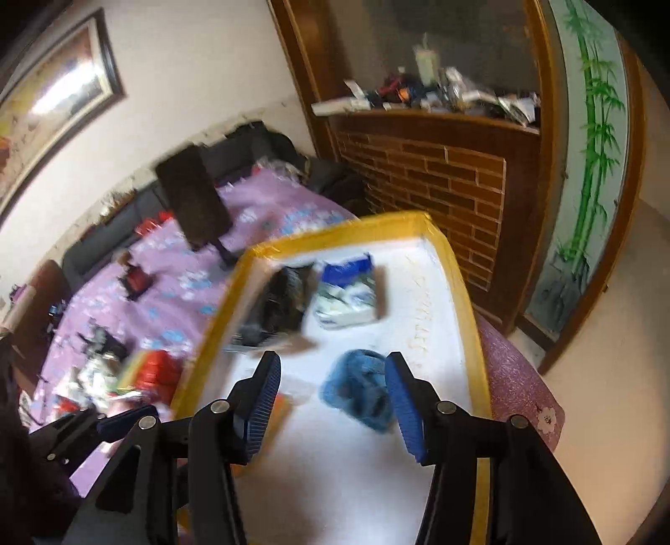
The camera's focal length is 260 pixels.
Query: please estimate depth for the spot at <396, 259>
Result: About 0.277m
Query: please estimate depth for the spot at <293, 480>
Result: About 0.148m
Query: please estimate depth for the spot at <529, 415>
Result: About 0.135m
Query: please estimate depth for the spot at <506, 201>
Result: About 0.607m
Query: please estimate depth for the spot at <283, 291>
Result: About 0.255m
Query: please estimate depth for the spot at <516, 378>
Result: About 0.159m
